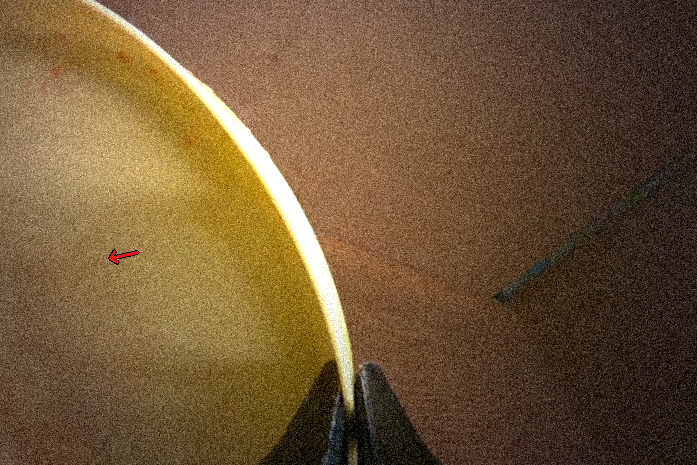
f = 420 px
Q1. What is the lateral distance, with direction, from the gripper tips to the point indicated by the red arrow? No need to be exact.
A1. Left 7 centimeters

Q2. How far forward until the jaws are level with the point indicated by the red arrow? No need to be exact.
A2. 4 centimeters

